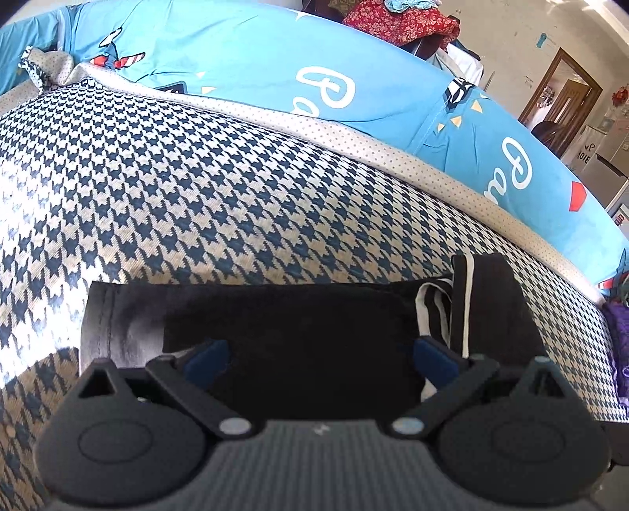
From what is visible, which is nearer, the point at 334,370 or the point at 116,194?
the point at 334,370

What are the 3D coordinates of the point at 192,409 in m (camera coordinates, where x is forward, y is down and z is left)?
(0.067, 0.037, 0.035)

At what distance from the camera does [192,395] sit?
7.3cm

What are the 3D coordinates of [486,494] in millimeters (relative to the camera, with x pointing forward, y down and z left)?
(37, 42, -31)

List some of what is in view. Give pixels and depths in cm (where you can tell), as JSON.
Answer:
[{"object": "dotted beige band", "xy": [394, 158]}, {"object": "houndstooth bed cover", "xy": [197, 188], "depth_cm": 24.9}, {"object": "black garment", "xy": [295, 335], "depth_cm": 18.4}, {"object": "doorway", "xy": [561, 99]}]

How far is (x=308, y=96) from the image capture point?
34.9 centimetres

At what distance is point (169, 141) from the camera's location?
0.907 ft

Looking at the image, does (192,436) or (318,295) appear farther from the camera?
(318,295)

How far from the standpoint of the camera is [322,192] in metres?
0.305

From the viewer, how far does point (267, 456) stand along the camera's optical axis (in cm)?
5.2

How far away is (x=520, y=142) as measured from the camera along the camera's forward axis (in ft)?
1.199

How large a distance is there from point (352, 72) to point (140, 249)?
348 mm

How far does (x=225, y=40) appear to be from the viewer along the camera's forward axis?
1.027 feet

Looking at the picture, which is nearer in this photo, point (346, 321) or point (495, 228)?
point (346, 321)

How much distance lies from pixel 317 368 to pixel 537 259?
478mm

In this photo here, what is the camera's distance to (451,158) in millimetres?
390

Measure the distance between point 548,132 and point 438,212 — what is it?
2.181 meters

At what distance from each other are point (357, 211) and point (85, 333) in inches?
10.56
